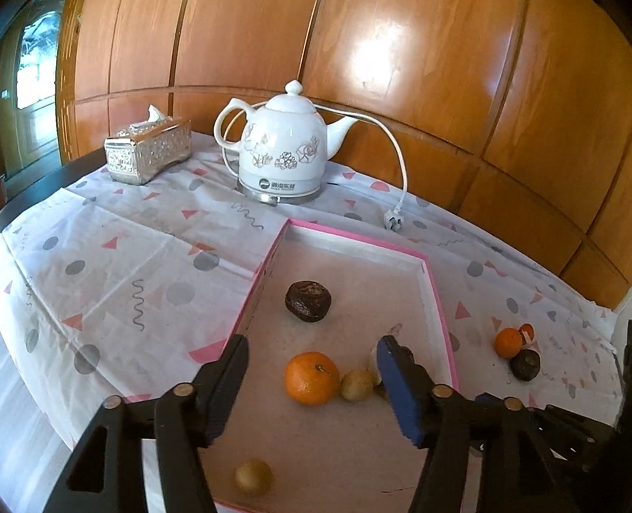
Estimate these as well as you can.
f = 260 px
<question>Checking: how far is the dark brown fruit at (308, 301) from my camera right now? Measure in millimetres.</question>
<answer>227 millimetres</answer>
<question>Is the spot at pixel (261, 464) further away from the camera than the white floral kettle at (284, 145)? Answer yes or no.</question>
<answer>No</answer>
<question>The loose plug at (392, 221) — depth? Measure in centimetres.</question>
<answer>41.3 centimetres</answer>
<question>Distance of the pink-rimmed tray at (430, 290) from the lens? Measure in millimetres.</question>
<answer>277 millimetres</answer>
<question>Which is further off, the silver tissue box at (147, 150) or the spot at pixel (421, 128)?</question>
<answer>The spot at pixel (421, 128)</answer>
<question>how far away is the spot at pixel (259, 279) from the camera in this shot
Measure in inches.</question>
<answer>9.3 inches</answer>
